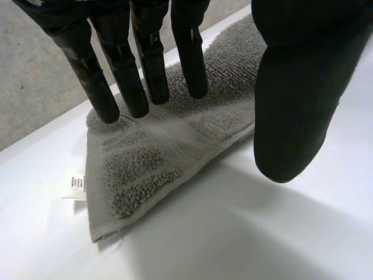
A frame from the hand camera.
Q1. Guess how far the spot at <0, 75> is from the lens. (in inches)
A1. 20.4 inches

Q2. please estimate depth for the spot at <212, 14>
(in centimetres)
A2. 77.9 centimetres

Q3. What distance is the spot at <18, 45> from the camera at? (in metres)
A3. 0.522 metres

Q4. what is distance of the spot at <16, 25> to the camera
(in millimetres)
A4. 512 millimetres

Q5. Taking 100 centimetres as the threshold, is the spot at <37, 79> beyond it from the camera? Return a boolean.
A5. False

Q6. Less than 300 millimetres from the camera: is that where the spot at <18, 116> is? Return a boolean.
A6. False

